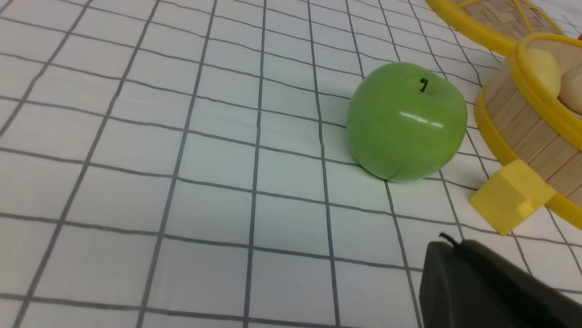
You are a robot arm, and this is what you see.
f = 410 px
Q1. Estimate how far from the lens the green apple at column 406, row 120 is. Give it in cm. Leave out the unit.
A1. 24.7

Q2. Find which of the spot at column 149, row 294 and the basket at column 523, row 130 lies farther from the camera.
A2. basket at column 523, row 130

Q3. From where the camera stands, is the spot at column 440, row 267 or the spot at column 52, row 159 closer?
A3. spot at column 440, row 267

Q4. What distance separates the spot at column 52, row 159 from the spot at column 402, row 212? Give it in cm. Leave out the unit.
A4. 21.2

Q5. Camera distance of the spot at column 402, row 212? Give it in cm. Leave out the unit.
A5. 27.5

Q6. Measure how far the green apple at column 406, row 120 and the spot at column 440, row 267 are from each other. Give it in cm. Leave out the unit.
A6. 16.0

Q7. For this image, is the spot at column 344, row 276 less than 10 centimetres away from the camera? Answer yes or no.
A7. no

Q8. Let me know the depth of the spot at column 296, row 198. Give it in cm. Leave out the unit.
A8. 25.4

